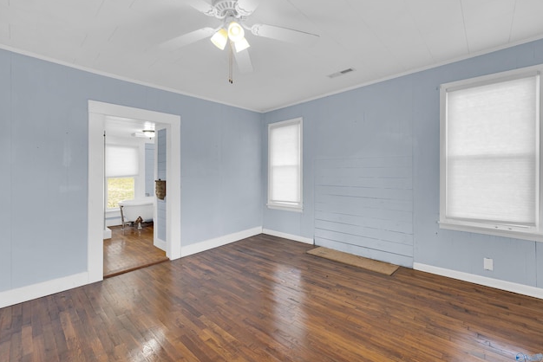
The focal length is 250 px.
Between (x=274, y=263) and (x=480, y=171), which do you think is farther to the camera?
(x=274, y=263)

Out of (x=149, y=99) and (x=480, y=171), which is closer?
(x=480, y=171)

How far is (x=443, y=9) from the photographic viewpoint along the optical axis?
82.5 inches

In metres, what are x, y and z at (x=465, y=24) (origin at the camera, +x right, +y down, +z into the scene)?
(1.84, -1.49, 2.32)

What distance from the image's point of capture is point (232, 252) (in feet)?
14.1

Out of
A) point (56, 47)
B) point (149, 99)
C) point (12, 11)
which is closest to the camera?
point (12, 11)

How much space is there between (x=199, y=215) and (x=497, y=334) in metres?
4.00

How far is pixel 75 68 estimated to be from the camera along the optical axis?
10.0ft

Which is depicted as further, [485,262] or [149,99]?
[149,99]

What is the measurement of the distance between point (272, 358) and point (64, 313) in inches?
86.1

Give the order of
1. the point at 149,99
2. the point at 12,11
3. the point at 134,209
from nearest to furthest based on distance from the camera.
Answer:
the point at 12,11, the point at 149,99, the point at 134,209

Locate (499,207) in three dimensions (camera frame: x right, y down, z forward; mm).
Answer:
(2592, 300, 2773)

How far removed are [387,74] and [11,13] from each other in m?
4.11

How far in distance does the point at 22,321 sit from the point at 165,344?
154 cm

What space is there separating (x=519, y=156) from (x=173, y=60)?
13.3ft

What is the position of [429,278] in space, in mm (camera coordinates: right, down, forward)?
(2024, 1247, 3123)

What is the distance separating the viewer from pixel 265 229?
548 centimetres

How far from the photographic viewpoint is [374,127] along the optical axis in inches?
149

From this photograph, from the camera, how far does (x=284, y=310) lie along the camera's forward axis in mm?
2490

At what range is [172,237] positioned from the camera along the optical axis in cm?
397

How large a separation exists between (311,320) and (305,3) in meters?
2.79

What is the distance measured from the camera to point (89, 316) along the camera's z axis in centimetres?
244

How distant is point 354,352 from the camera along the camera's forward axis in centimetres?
190
